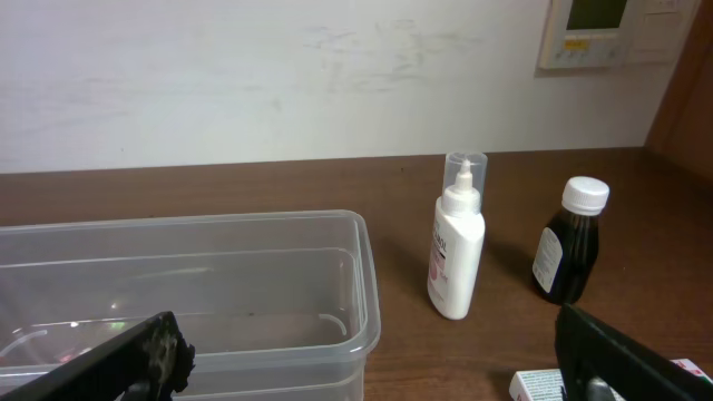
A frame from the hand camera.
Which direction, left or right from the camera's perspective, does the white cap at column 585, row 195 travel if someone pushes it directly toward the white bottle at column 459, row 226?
Left.
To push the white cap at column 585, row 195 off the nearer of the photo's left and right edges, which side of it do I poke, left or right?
Left.
